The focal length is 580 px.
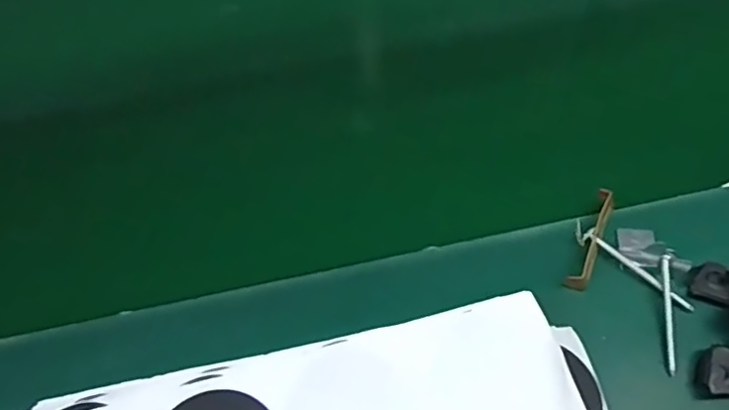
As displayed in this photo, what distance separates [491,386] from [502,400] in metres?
0.011

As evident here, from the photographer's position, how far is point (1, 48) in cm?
86.7

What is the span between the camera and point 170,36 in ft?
2.198

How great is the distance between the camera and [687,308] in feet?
1.562

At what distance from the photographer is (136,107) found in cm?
64.0

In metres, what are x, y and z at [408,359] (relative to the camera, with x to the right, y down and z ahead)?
(0.032, 0.112, 0.420)

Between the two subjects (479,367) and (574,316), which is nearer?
(479,367)

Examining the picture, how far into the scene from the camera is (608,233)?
1.706 feet

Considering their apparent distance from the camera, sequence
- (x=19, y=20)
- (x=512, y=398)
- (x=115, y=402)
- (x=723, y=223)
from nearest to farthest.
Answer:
(x=512, y=398) < (x=115, y=402) < (x=723, y=223) < (x=19, y=20)

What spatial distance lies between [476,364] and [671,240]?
22.5cm

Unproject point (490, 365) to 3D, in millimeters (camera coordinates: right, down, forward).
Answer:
(89, 114, 413)

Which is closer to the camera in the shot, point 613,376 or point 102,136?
point 613,376

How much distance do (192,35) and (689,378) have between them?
607 mm

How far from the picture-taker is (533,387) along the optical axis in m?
0.405

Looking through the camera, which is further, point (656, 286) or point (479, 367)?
point (656, 286)

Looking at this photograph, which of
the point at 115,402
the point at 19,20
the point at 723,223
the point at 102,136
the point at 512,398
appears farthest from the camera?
the point at 19,20

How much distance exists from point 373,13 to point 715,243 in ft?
1.815

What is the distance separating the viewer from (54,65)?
2.976 ft

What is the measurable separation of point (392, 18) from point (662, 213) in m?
0.506

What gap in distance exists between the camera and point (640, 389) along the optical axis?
0.455m

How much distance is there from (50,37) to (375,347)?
0.756 metres

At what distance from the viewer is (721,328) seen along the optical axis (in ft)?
1.561

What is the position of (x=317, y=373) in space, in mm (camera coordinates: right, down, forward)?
(-33, 120, 414)
